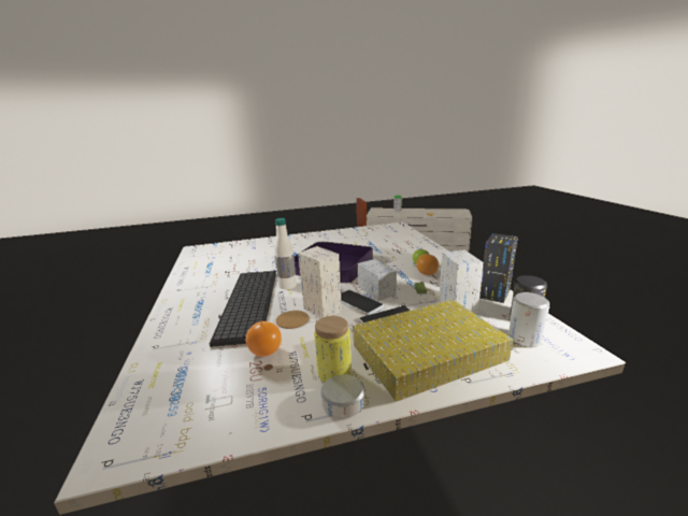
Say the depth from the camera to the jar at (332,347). 69.7 centimeters.
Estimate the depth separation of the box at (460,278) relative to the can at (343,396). 27.0 centimeters.
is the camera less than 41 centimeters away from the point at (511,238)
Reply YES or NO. NO.
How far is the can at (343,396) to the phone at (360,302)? 40.9 centimeters.
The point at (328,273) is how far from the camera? 94.3 centimeters.
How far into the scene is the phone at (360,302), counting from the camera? 104.3 centimeters.
